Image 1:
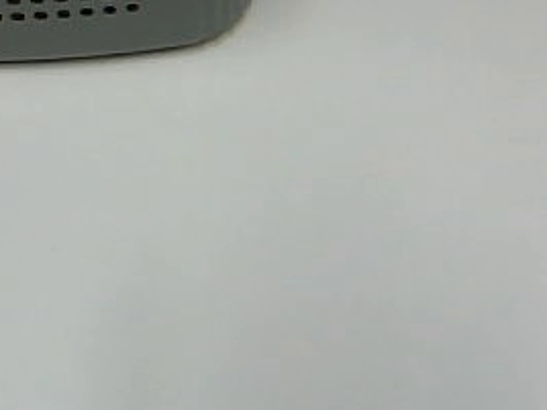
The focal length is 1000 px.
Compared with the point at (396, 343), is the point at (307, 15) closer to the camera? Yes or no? no
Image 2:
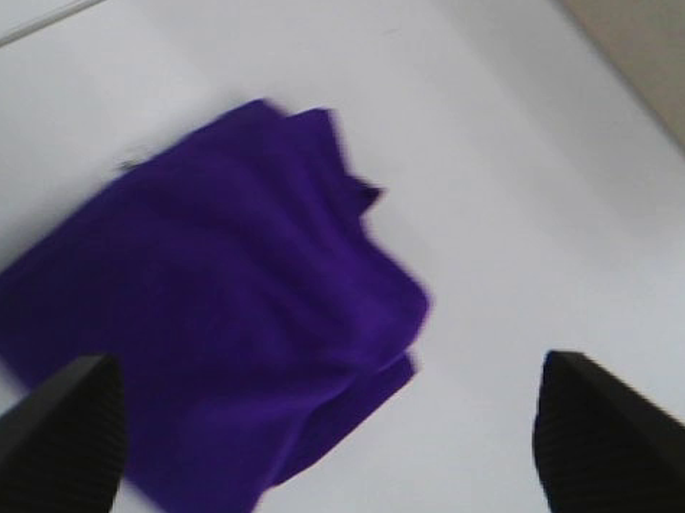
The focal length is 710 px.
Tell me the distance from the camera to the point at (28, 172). Around 31.3 centimetres.
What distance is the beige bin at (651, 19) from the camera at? Roughly 44.0 centimetres.
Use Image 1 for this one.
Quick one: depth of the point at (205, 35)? It's about 48.4 centimetres away.
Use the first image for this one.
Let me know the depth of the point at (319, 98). Close to 47.2 centimetres.
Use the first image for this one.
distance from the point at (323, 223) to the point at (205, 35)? ~11.7 centimetres
